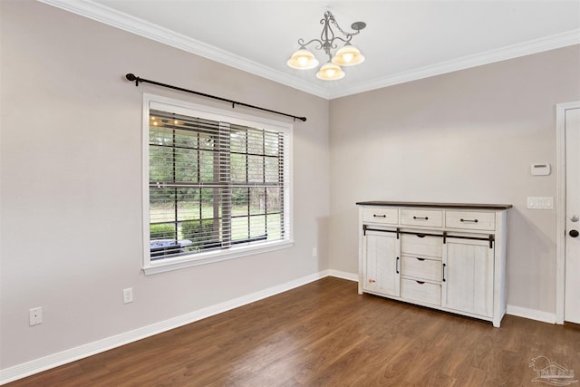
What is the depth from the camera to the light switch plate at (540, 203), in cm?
311.0
